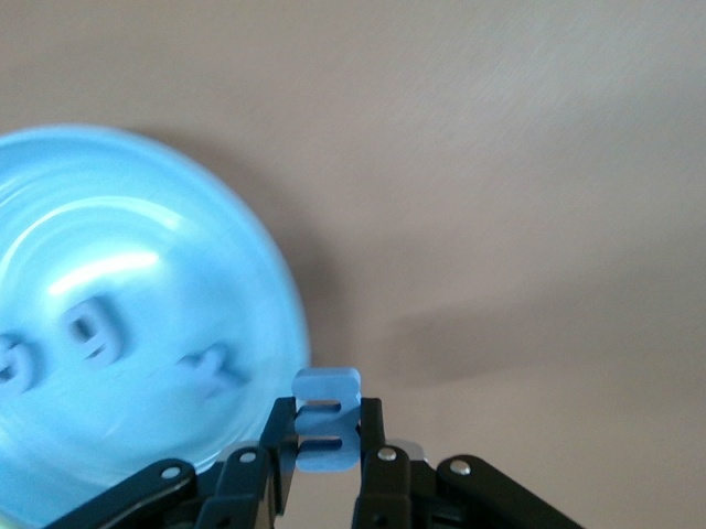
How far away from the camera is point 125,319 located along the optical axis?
0.683 feet

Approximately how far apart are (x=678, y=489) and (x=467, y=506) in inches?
7.25

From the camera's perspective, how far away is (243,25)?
186mm

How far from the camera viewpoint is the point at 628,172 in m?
0.186

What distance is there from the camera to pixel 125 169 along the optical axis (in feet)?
0.626

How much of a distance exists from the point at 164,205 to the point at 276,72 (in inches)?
3.10

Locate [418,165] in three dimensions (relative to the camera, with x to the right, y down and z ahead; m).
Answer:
(0.028, -0.045, 0.192)

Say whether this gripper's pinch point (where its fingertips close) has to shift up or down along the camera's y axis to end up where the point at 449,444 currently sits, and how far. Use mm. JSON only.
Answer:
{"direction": "down", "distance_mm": 31}

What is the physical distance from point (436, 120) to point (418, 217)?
43 millimetres

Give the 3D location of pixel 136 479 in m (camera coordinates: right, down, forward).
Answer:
(-0.055, 0.054, 0.106)

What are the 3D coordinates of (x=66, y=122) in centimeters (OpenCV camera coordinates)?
(-13.6, -6.8, 19.9)

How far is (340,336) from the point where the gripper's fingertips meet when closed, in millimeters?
51

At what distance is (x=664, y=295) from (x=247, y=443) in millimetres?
191

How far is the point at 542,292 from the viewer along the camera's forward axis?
198 mm

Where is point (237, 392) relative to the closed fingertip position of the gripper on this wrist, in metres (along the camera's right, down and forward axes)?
(-0.047, 0.003, 0.046)

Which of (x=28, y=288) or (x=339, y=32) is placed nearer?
(x=339, y=32)

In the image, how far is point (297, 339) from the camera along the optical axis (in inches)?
7.84

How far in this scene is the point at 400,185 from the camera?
0.194 metres

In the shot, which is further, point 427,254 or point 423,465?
point 427,254

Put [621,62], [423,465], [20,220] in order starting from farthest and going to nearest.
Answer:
[20,220] > [621,62] > [423,465]

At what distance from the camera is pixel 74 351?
21.3 centimetres

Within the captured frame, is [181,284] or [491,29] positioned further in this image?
[181,284]

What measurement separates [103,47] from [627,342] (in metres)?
0.278

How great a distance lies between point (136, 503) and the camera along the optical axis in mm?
97

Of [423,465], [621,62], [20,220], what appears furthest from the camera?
[20,220]

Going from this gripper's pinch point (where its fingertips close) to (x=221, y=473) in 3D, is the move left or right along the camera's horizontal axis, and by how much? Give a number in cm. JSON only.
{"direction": "left", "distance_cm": 2.5}

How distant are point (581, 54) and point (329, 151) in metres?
0.115
